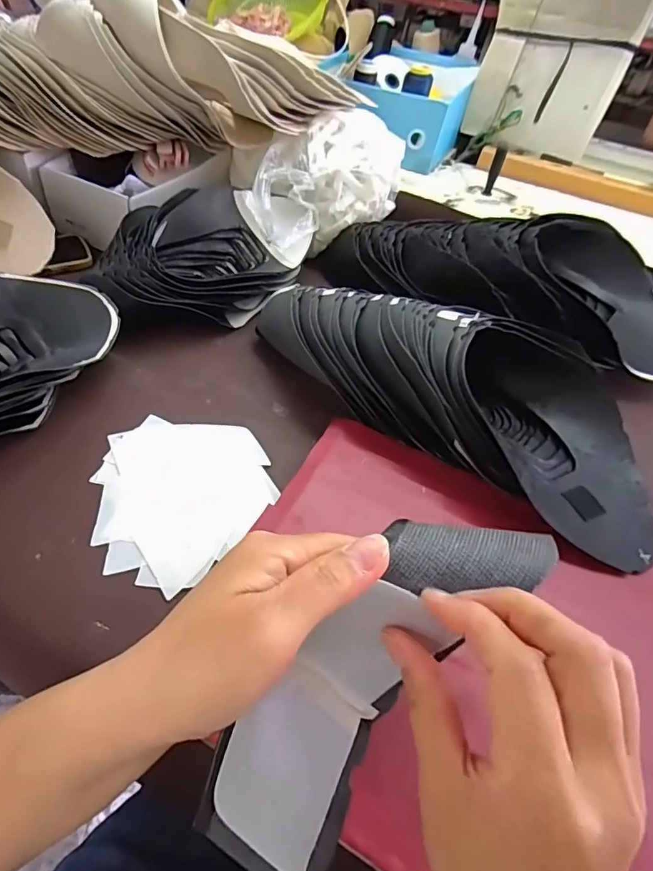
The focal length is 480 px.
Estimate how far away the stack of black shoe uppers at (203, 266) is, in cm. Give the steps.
Opposite edges: (82, 276), (297, 274)
Actual size ≈ 27.0 cm
Apparent size = √((297 − 82)² + (276 − 274)²) = 215 px
Distance = focal length × actual size ÷ apparent size = 480 × 27.0 ÷ 215 = 60.3 cm
